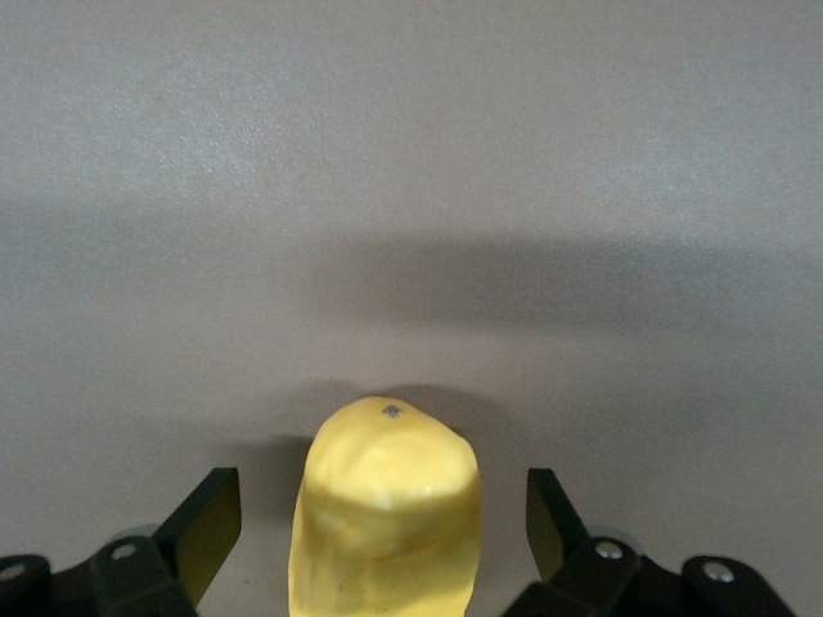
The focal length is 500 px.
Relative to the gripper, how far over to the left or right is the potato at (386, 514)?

0.1 inches to the right

